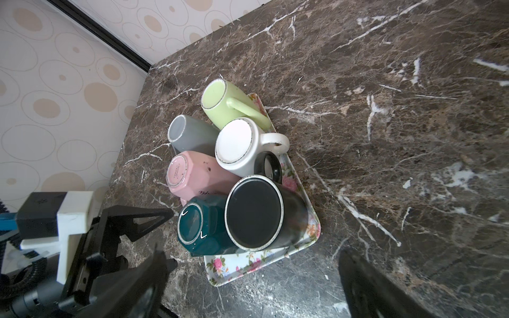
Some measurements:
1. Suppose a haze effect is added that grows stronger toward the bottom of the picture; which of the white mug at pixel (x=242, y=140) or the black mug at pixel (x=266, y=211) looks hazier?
The black mug
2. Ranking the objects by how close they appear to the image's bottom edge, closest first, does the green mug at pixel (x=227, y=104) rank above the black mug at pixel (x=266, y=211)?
No
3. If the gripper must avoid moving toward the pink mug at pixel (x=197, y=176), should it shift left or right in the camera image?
Right
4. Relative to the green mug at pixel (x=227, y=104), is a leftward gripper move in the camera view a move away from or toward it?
Toward
